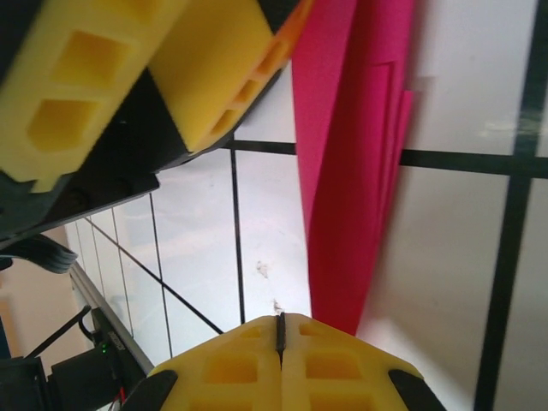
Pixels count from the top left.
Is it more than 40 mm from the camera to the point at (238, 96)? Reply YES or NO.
YES
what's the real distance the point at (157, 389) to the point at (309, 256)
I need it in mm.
55 mm
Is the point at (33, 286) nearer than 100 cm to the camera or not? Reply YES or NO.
YES
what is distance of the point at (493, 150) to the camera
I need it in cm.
6.8 cm
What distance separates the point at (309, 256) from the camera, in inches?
4.0 in
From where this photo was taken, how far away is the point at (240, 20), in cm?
8.1 cm
